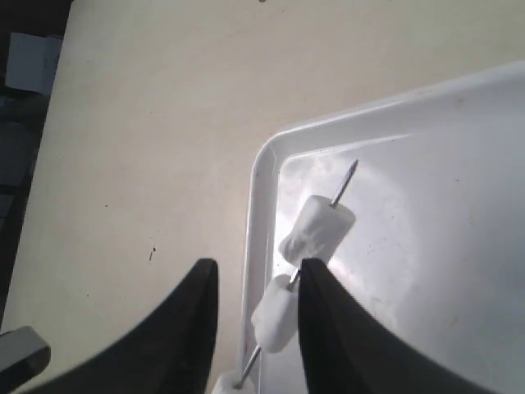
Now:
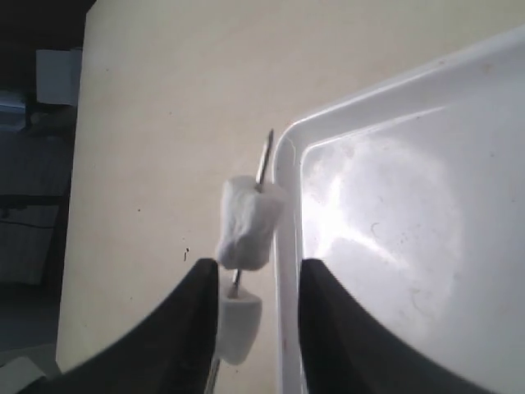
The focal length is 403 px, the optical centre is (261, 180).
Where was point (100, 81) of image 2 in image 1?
[79, 73]
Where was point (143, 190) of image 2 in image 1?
[113, 186]
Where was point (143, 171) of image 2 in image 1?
[116, 167]
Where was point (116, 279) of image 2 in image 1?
[73, 274]
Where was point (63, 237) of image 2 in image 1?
[16, 229]
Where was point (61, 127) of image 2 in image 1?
[27, 115]
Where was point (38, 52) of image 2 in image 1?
[12, 35]
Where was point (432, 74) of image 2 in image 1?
[410, 102]
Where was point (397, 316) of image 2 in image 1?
hidden
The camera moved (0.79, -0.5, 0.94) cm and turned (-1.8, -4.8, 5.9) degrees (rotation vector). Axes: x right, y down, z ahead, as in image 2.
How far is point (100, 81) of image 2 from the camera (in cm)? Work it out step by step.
Match in image 1: (79, 73)
Lens distortion: small
Corrected for the turn = (79, 73) rotated by (1.8, 4.8, -5.9) degrees = (107, 80)
Disparity in x = 107 − 100 = 7 px, too small to triangulate
Depth ≈ 73.3 cm
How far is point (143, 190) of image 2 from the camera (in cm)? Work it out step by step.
Match in image 1: (113, 186)
Lens distortion: small
Corrected for the turn = (113, 186) rotated by (1.8, 4.8, -5.9) degrees = (151, 186)
Disparity in x = 151 − 143 = 8 px, too small to triangulate
Depth ≈ 49.8 cm
